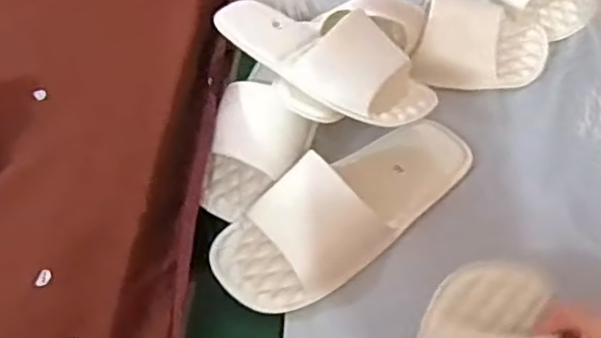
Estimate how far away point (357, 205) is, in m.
0.558
